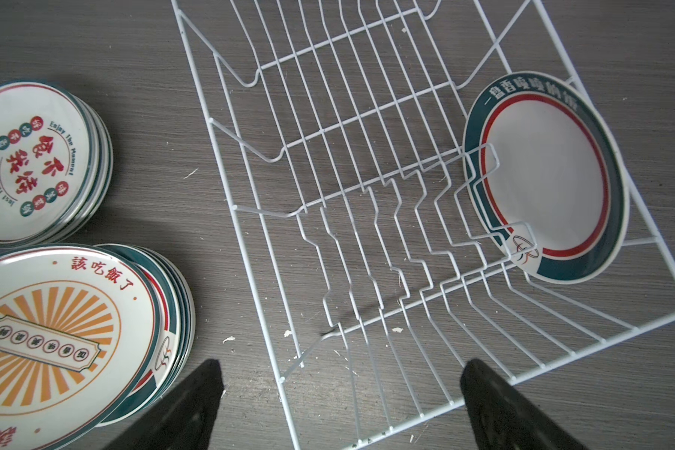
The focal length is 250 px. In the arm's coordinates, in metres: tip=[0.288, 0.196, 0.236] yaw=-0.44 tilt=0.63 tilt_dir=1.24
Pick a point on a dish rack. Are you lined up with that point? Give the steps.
Dish rack: at (391, 294)
Going straight down, the gripper lands at: (363, 301)
Error right in the image: about 0.036 m
Error up in the image: about 0.009 m
Image right, in the arm's axes = (cos(yaw), sin(yaw)) = (cos(-0.44), sin(-0.44)) = (0.905, -0.426)
Image up, in the arm's axes = (-sin(yaw), cos(yaw)) = (0.426, 0.905)
Move = error right * image right + error up * image up = 0.036 * (0.905, -0.426) + 0.009 * (0.426, 0.905) = (0.036, -0.007) m
Target = tip + move = (0.288, 0.196) + (0.036, -0.007) = (0.324, 0.189) m
Distance to move = sqrt(0.036^2 + (-0.007)^2) = 0.037 m
Lined up (within 0.02 m)? 0.037 >= 0.02, so no
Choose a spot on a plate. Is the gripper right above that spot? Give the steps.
Plate: at (573, 164)
Going straight down, the gripper lands at: (363, 301)
Error right in the image: about 0.164 m
Error up in the image: about 0.110 m
Image right, in the arm's axes = (cos(yaw), sin(yaw)) = (cos(-0.44), sin(-0.44)) = (0.905, -0.426)
Image up, in the arm's axes = (-sin(yaw), cos(yaw)) = (0.426, 0.905)
Move = error right * image right + error up * image up = 0.164 * (0.905, -0.426) + 0.110 * (0.426, 0.905) = (0.195, 0.030) m
Target = tip + move = (0.288, 0.196) + (0.195, 0.030) = (0.483, 0.226) m
Distance to move = sqrt(0.195^2 + 0.030^2) = 0.197 m
Lined up (within 0.02 m)? 0.197 >= 0.02, so no
